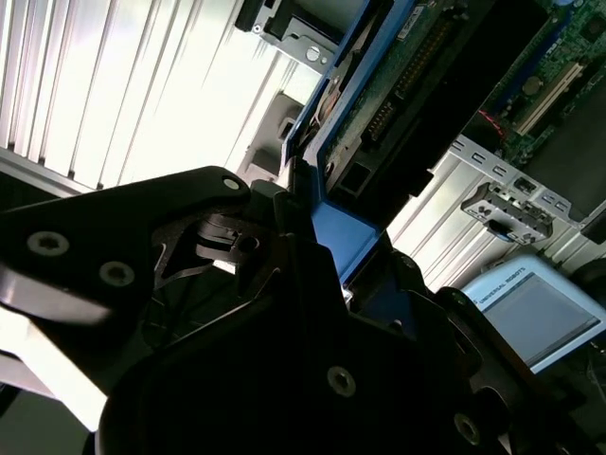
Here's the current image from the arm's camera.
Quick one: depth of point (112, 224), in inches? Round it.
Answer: I'd estimate 3 inches.
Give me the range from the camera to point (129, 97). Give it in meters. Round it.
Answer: Somewhere near 0.45 meters.
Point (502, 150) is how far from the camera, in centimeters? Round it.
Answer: Maybe 45 centimeters.
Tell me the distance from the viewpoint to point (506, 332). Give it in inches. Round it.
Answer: It's 23 inches away.
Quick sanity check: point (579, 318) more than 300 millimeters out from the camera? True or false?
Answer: true
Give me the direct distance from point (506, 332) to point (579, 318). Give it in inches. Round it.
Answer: Just about 4 inches.
